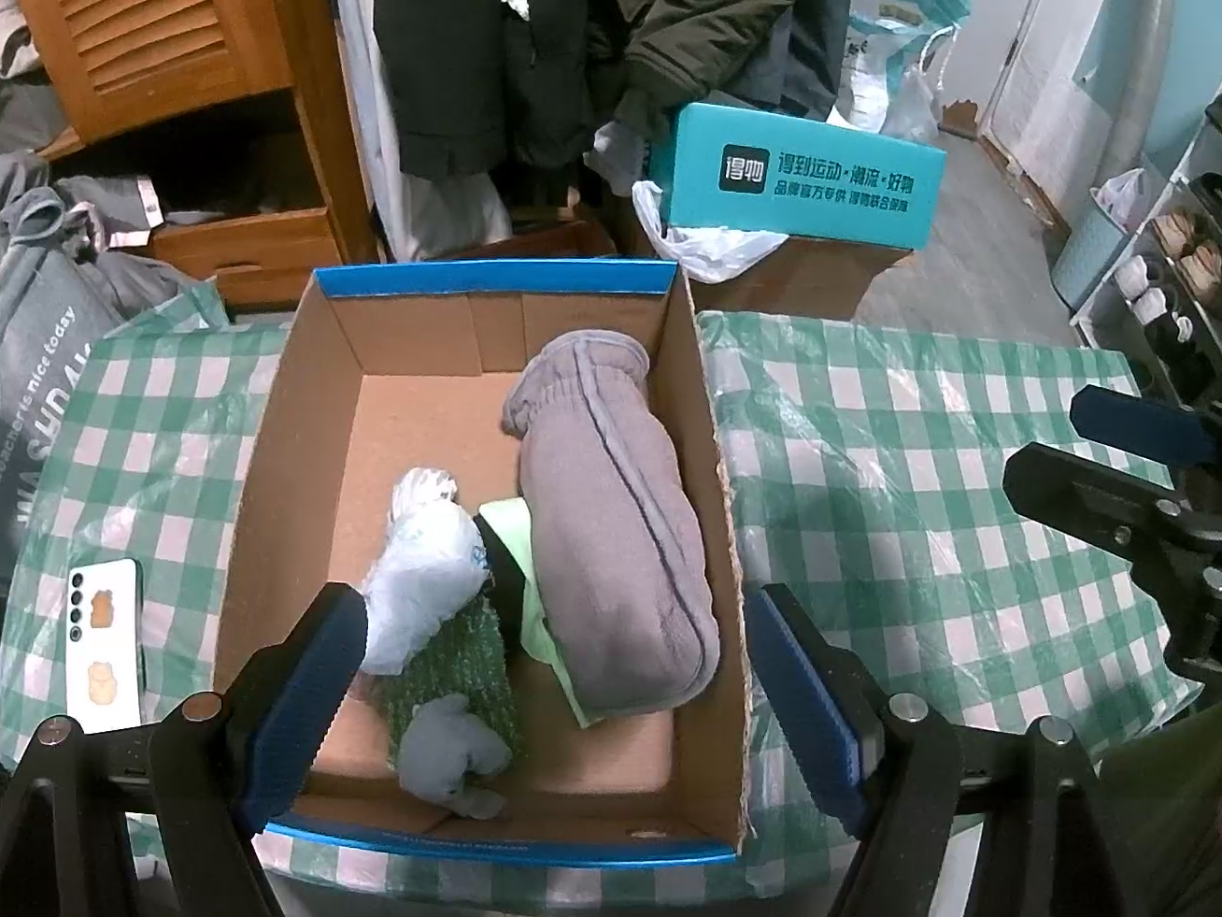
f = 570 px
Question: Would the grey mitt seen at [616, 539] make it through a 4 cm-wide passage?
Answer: nope

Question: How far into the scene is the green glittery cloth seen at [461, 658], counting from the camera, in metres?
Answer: It's about 0.272 m away.

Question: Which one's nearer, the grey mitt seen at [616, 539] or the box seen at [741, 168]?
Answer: That would be the grey mitt.

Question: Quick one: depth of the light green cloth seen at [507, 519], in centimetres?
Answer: Approximately 31.1 cm.

